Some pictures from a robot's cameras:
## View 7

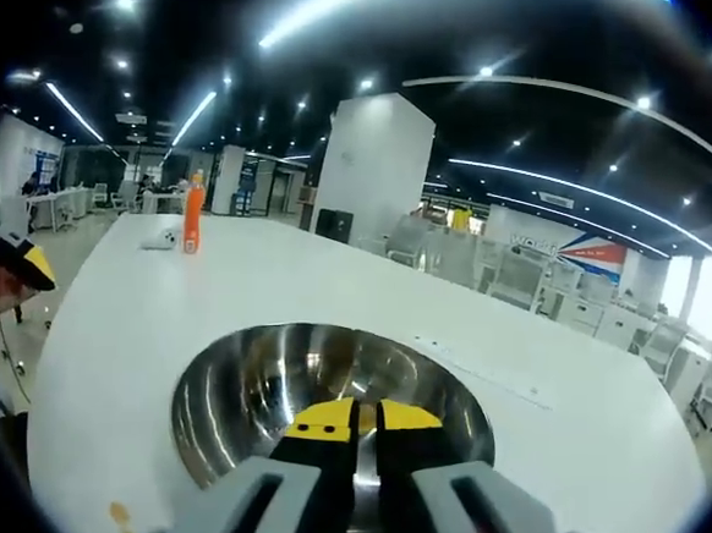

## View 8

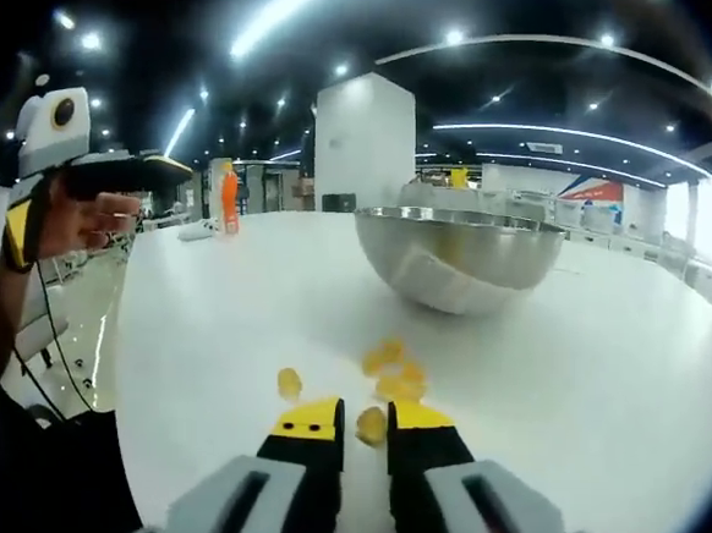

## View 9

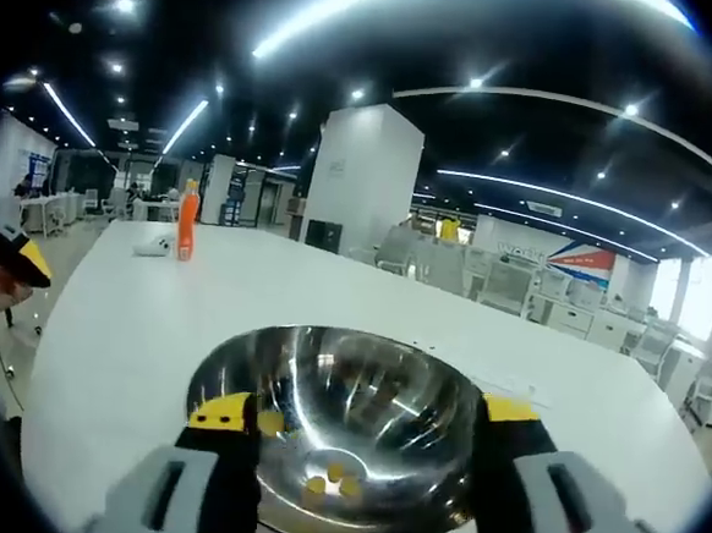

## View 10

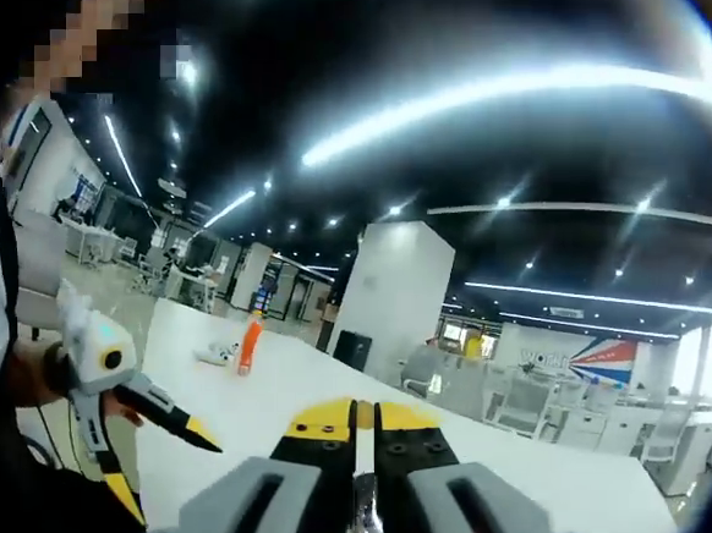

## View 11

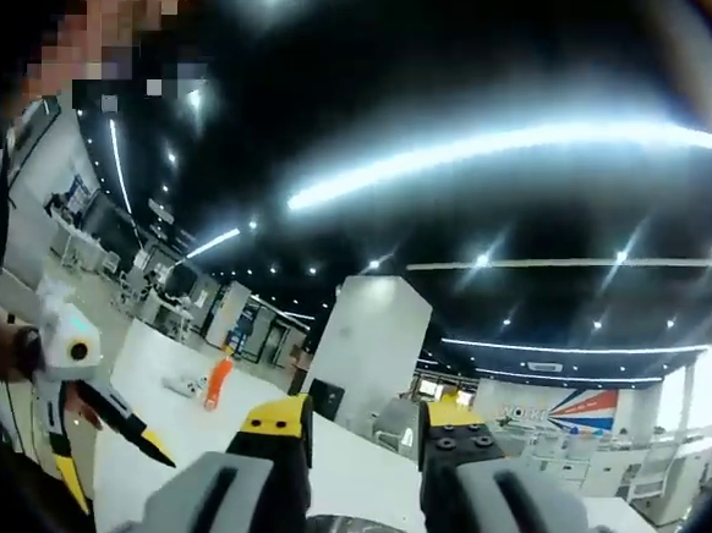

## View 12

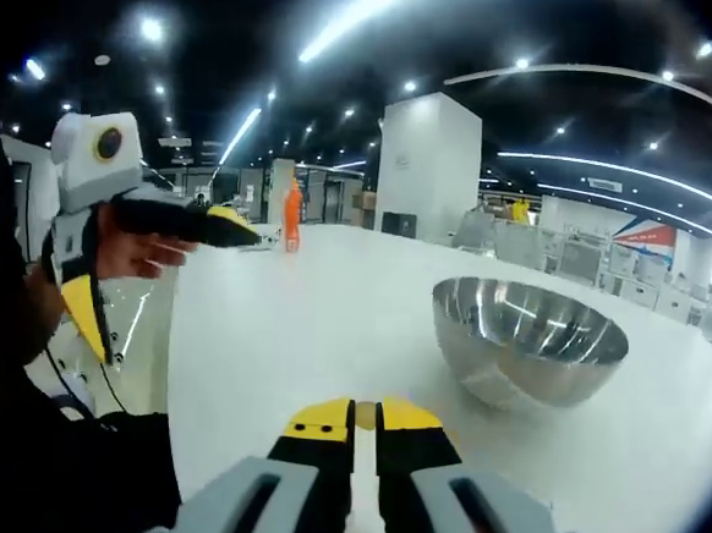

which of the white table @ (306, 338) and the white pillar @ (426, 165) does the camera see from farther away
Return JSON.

{"result": "white pillar"}

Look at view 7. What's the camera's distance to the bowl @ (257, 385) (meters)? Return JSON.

{"result_m": 0.17}

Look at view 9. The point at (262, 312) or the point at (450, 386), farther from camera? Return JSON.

{"result": "point at (262, 312)"}

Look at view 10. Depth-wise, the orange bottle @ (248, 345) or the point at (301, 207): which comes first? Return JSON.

{"result": "orange bottle @ (248, 345)"}

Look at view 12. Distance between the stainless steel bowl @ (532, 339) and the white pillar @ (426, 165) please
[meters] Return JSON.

{"result_m": 3.13}

